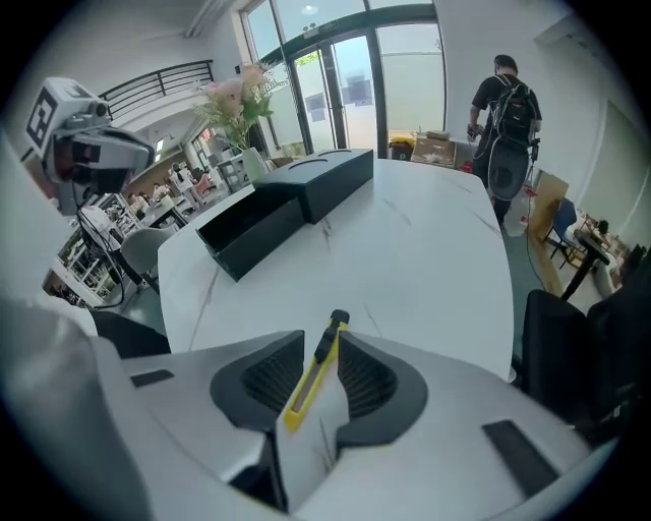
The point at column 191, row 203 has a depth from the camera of 324.7 cm.
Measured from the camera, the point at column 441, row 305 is 11.9 cm away.
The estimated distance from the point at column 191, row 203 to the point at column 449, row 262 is 500.5 cm.
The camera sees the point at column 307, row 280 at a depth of 16.9 cm.
